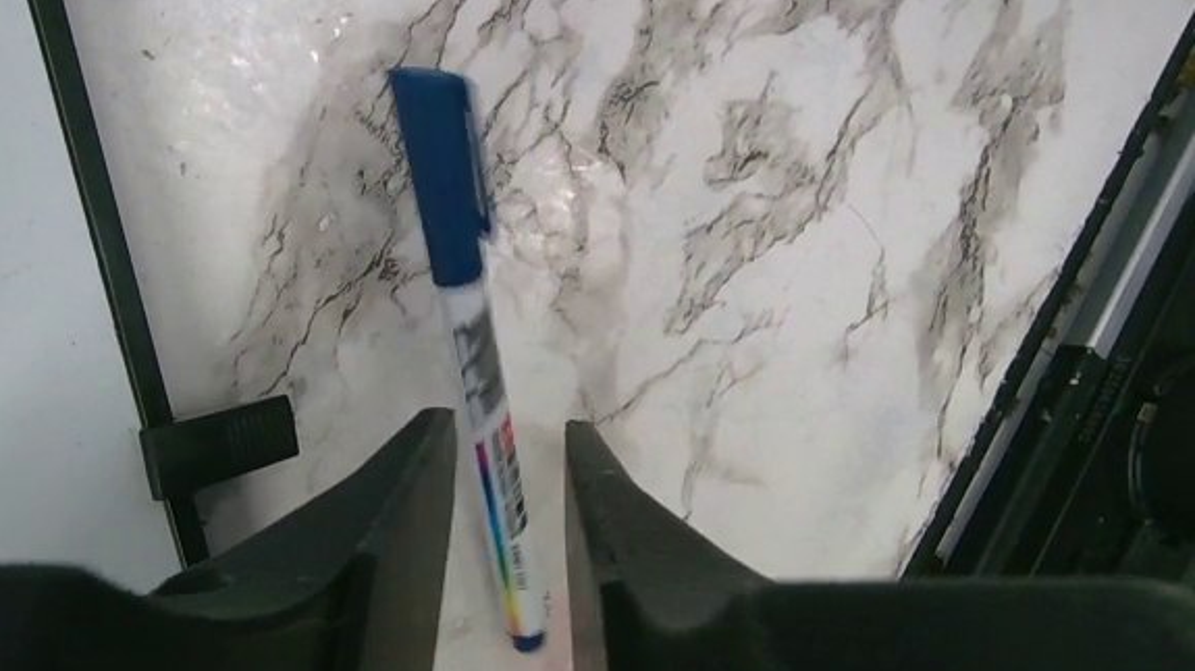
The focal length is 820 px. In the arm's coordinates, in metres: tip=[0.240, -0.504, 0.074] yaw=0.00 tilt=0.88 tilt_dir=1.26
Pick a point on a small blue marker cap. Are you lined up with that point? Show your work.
Small blue marker cap: pixel (435, 100)
Going straight down, the gripper lands at: (433, 404)
Gap right in the picture ≈ -0.003 m
Gap up in the picture ≈ 0.070 m
Picture right, in the arm's axes = (cos(yaw), sin(yaw)) = (cos(0.00), sin(0.00)) = (1.000, 0.000)
Picture up, in the arm's axes = (-sin(yaw), cos(yaw)) = (0.000, 1.000)
Move = gap right × picture right + gap up × picture up = -0.003 × (1.000, 0.000) + 0.070 × (0.000, 1.000) = (-0.003, 0.070) m
New position = tip + move = (0.240, -0.504) + (-0.003, 0.070) = (0.237, -0.434) m
Length of the move = √((-0.003)² + 0.070²) = 0.070 m
Lined up (within 0.02 m)? 0.070 ≥ 0.02, so no
